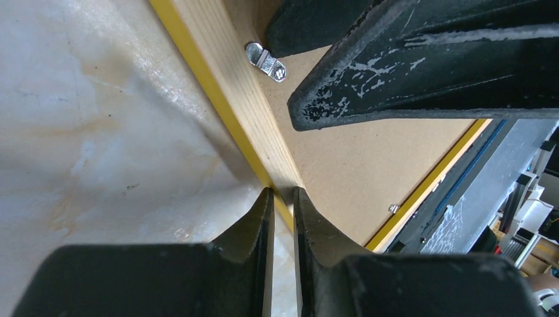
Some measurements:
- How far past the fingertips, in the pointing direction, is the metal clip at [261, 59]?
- 1.0 in.
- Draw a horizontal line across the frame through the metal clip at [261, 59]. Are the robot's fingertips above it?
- No.
